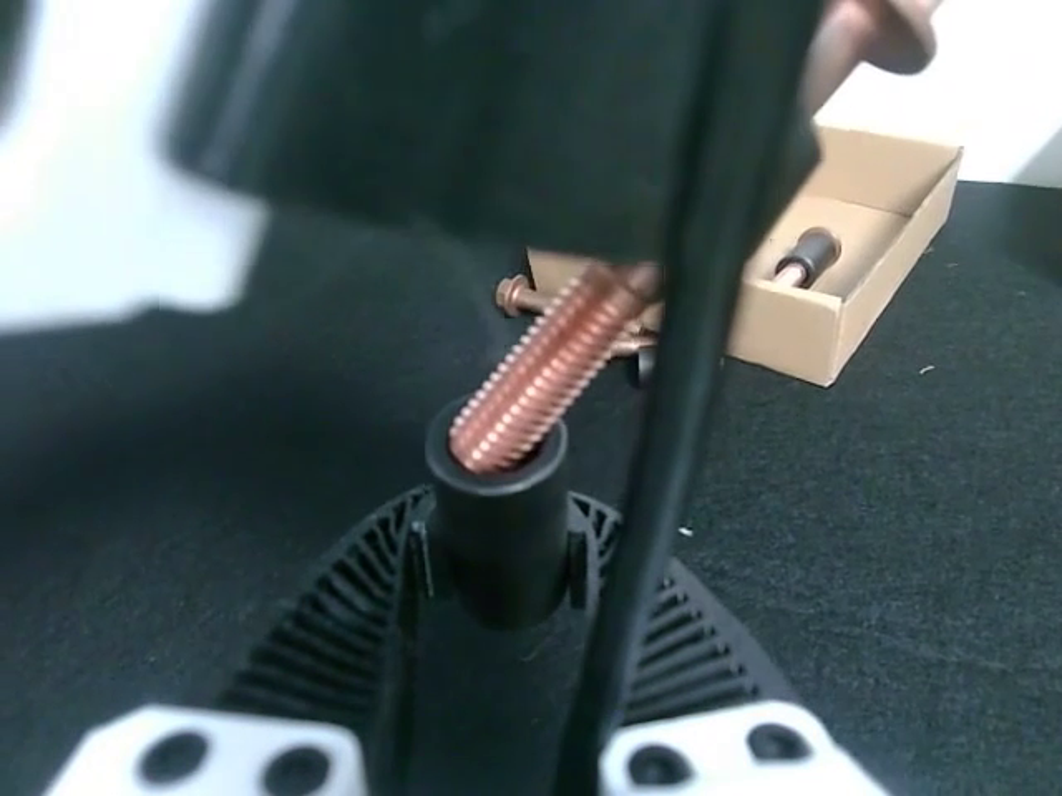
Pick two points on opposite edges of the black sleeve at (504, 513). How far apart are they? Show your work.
Actual span ≈ 1.8 cm
Edge pixels: (437, 513), (566, 513)
Span in the image = 566 - 437 = 129 px
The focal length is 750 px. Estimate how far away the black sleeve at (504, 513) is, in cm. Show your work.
Depth = focal length · actual span / span in the image = 750 · 1.8 / 129 = 10.5 cm
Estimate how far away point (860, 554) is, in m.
0.257
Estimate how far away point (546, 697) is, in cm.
23.5
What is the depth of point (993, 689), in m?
0.215
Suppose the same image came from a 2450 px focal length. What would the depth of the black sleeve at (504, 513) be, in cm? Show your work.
Depth = focal length · actual span / span in the image = 2450 · 1.8 / 129 = 34.2 cm
